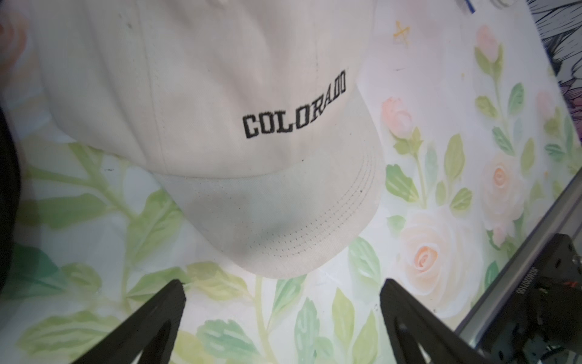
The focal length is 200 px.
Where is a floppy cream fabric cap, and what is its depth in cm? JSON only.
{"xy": [213, 90], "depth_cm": 9.8}
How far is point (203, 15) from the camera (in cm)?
7.7
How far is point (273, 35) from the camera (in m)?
0.08
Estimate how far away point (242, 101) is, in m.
0.10
